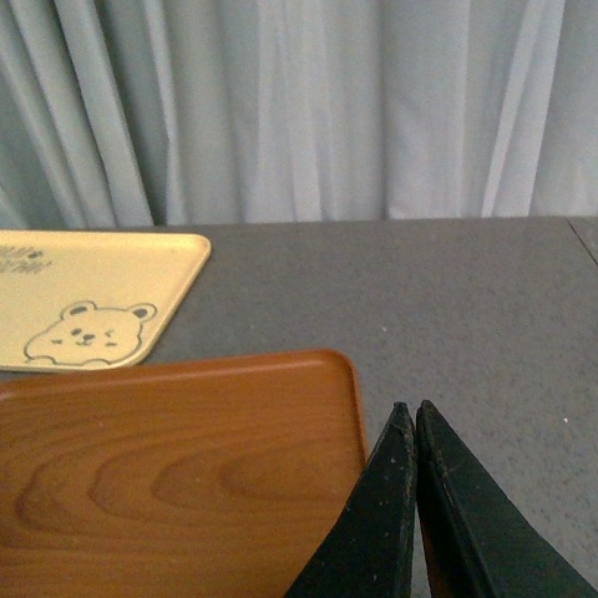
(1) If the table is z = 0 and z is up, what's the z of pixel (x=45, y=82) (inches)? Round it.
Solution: Around 7 inches.
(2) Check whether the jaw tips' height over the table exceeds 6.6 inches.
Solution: Yep.
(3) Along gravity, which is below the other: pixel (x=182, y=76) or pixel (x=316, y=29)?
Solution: Pixel (x=182, y=76).
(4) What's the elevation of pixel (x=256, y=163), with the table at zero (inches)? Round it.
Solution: Around 3 inches.
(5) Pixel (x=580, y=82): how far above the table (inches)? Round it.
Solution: Around 7 inches.
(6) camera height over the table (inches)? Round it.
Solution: Around 12 inches.
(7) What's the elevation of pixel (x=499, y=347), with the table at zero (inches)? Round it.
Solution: Around 0 inches.
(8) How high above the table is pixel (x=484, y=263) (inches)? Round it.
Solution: Around 0 inches.
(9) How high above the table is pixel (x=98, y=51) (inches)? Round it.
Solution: Around 8 inches.
